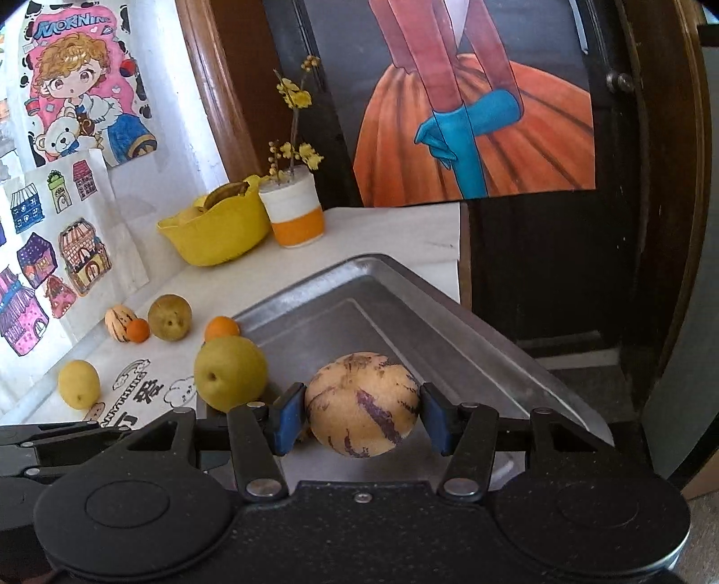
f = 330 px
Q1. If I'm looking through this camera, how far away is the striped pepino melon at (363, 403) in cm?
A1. 12 cm

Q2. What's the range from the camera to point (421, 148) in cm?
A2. 69 cm

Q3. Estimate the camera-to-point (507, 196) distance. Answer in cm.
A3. 71 cm

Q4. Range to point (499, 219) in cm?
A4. 75 cm

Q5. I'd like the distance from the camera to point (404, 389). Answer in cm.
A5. 12 cm

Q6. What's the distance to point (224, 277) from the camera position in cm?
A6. 46 cm

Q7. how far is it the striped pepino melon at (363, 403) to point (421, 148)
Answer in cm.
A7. 71 cm

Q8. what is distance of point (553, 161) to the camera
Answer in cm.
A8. 63 cm

